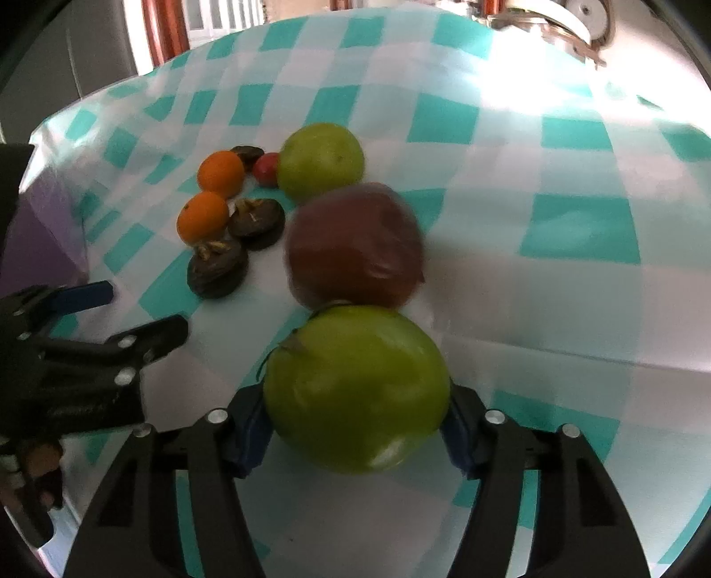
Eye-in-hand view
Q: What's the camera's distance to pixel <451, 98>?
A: 173 millimeters
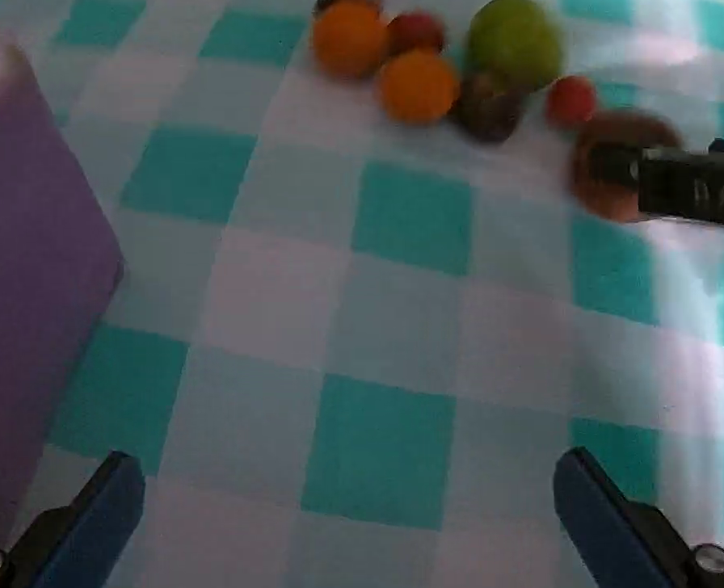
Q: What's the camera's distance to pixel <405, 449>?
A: 188 millimeters
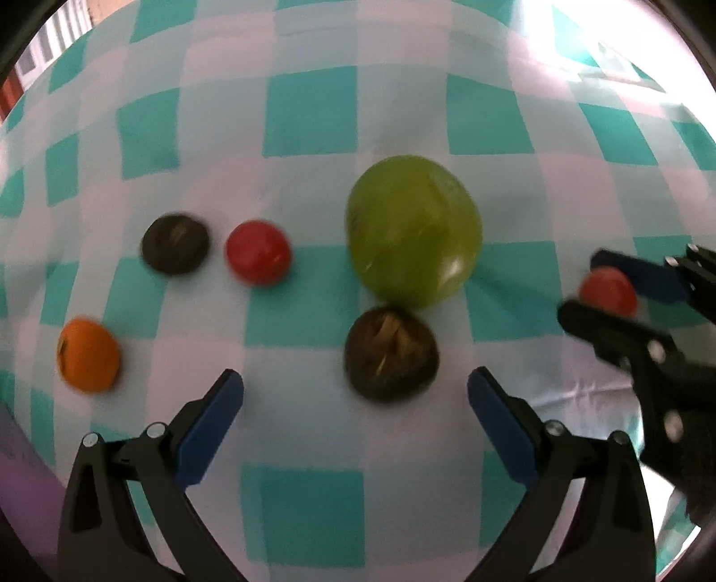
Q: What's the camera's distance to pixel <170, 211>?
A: 133 millimeters
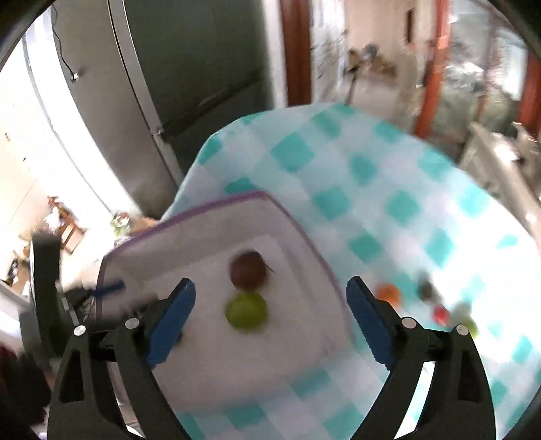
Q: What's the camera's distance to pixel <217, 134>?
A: 285 millimeters
